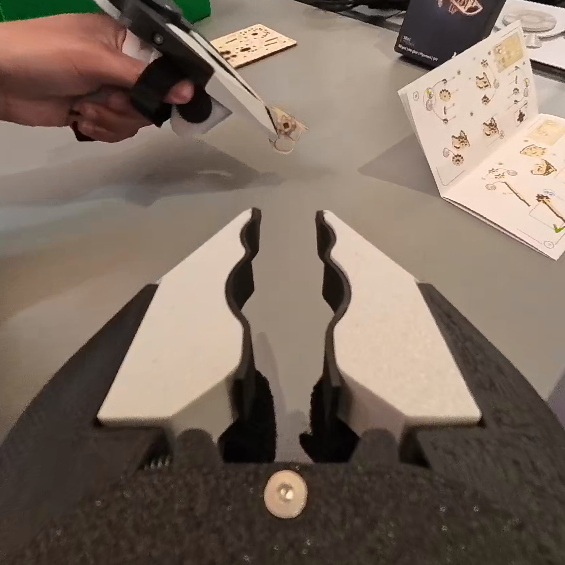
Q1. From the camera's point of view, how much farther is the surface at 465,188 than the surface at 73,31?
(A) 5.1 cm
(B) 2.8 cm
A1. (A)

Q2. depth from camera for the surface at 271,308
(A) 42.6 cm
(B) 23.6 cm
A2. (B)

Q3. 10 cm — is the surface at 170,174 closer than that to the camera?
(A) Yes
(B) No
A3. (B)

